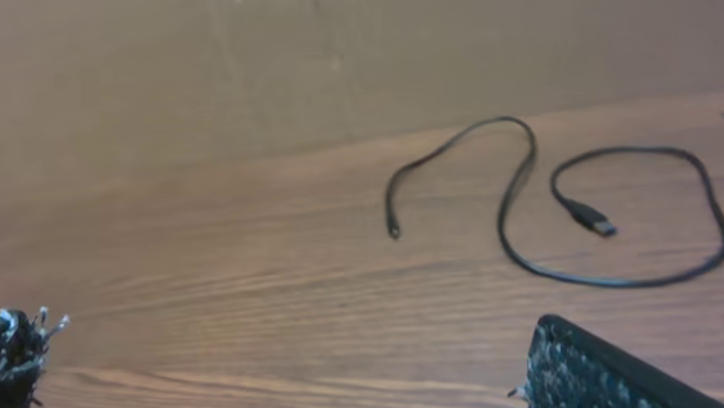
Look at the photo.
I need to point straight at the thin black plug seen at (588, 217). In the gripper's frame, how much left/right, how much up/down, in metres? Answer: Right: 0.241 m, down: 0.141 m.
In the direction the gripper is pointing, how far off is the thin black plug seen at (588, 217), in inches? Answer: 10.8 in.
